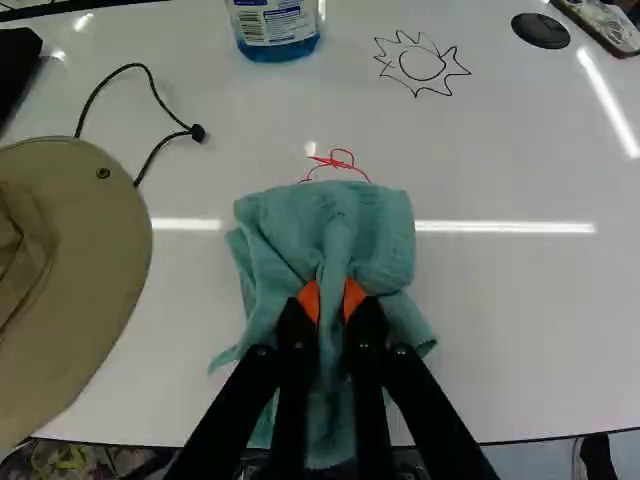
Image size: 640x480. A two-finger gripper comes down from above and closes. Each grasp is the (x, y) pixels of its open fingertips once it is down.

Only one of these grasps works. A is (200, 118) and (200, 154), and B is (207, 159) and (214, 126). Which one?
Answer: A

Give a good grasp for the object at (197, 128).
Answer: [[193, 153], [204, 121]]

